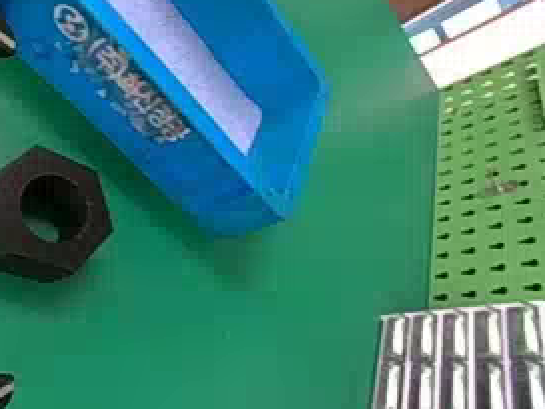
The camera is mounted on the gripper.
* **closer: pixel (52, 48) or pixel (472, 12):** pixel (52, 48)
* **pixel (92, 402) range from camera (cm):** 32.4
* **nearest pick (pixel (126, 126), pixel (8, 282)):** pixel (8, 282)
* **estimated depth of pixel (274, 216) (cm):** 40.6
